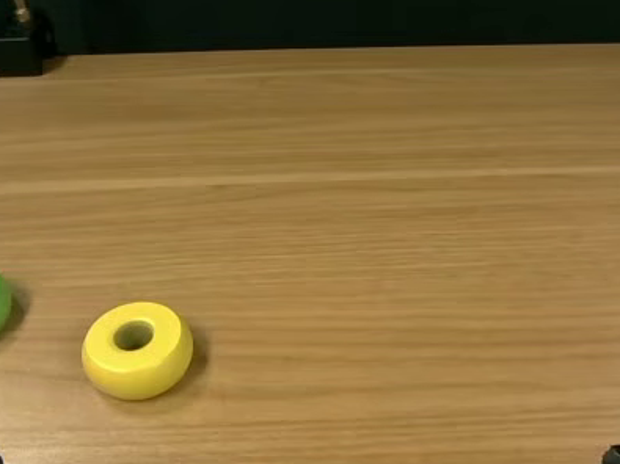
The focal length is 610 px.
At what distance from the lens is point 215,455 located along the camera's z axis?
0.805ft

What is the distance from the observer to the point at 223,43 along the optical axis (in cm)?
68.7

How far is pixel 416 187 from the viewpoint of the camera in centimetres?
40.5

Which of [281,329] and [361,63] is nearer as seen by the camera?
[281,329]

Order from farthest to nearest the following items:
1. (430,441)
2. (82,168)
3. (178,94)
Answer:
(178,94) → (82,168) → (430,441)

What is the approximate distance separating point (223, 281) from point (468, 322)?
0.427ft

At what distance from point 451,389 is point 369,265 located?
0.299 ft

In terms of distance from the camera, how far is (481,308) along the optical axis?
0.314 meters

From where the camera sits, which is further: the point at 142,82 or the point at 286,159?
the point at 142,82

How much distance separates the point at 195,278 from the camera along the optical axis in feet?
1.094

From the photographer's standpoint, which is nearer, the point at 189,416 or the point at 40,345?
the point at 189,416

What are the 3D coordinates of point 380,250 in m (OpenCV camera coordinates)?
(0.040, 0.011, 0.353)

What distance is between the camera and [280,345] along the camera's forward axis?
0.294m

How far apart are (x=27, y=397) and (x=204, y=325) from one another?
8.8cm

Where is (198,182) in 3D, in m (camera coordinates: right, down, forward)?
(-0.075, -0.033, 0.409)

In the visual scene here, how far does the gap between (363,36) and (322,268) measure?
1.369ft

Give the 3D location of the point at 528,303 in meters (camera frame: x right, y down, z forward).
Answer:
(0.113, 0.037, 0.318)

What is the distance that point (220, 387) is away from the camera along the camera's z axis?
273 millimetres

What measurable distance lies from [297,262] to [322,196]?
6.8cm

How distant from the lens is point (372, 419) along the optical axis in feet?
0.853

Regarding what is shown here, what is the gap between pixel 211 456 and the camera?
24.5 centimetres

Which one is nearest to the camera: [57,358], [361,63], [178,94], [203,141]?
[57,358]

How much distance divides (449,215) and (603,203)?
0.101 meters
